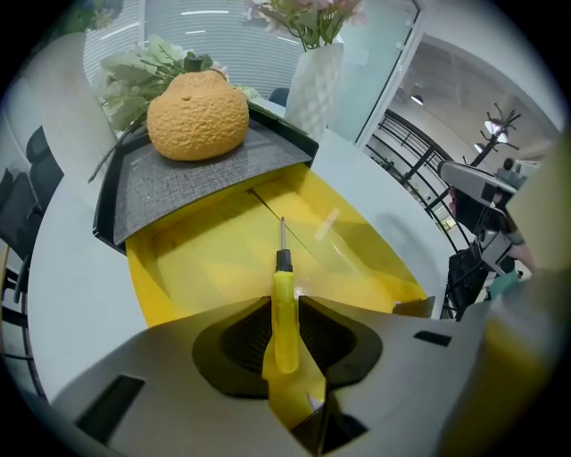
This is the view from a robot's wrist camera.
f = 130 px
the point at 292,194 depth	7.1 in
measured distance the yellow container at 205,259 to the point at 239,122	5.1 in
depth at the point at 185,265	4.3 in
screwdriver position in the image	284,303
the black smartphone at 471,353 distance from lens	not found
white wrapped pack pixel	white wrapped pack not visible
